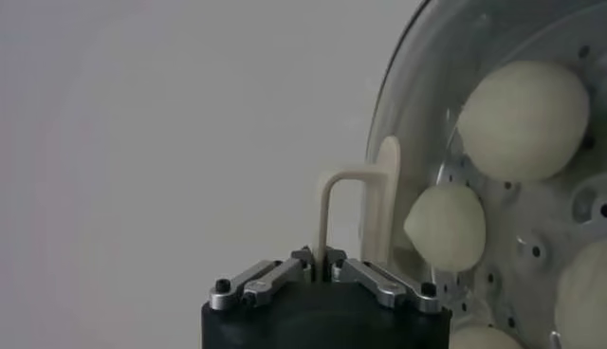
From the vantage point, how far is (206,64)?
43.3 cm

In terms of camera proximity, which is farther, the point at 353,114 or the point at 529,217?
the point at 353,114

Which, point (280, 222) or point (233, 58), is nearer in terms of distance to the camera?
point (233, 58)

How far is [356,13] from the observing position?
433mm

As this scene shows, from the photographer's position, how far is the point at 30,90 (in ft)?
1.396

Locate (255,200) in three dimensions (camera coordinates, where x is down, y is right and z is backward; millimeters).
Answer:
(37, -75, -476)

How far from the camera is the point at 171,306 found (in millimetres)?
498

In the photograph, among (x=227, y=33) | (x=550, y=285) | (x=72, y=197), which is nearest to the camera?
(x=550, y=285)

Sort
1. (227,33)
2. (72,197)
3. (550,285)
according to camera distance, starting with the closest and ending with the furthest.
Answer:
(550,285) < (227,33) < (72,197)

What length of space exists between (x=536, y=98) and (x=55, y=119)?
0.549 meters

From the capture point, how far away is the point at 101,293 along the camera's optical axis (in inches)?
19.26

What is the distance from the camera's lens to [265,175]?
18.46 inches

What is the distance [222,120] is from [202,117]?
29 mm

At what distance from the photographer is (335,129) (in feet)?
1.516

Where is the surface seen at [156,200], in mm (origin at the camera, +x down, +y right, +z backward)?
(37, -224, -468)

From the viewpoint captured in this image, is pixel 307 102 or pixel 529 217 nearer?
pixel 529 217

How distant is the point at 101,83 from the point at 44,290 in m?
0.337

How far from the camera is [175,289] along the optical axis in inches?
19.48

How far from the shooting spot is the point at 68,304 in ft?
1.608

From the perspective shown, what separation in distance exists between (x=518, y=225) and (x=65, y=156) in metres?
0.548

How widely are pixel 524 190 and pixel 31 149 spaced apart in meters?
0.589

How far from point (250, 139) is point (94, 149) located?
0.741 feet

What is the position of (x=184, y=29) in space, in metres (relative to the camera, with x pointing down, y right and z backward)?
(-0.199, -0.164, -0.423)
